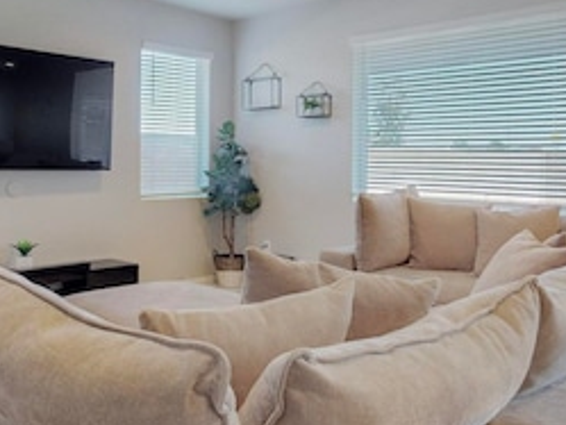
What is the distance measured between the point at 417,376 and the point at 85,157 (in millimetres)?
4135

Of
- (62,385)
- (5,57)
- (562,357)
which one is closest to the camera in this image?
(62,385)

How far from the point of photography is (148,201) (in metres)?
5.41

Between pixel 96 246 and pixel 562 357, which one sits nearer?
pixel 562 357

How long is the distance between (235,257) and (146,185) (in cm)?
108

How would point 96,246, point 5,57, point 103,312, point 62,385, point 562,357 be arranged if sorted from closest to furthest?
1. point 62,385
2. point 562,357
3. point 103,312
4. point 5,57
5. point 96,246

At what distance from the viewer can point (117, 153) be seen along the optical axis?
5100 millimetres

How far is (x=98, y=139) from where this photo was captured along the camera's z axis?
4848 mm

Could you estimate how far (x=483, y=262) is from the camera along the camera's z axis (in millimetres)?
4107

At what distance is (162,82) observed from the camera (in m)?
5.45

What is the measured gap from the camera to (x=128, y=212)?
5.24 metres

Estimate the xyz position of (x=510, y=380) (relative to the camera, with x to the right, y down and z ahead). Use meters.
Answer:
(0.39, 0.30, 1.29)

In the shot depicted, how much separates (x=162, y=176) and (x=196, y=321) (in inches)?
178

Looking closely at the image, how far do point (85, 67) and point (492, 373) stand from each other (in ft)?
13.5

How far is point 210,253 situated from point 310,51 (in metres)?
2.05

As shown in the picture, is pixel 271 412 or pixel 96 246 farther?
pixel 96 246

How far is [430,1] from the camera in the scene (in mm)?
4917

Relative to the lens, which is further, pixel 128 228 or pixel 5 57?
pixel 128 228

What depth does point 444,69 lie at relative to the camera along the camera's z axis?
4.93m

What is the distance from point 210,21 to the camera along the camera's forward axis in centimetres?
581

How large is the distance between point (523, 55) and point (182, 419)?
14.5 ft

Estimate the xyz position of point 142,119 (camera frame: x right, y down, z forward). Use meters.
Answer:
(-1.22, -0.80, 5.28)

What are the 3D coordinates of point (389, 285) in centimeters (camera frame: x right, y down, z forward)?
(23, 16, 158)
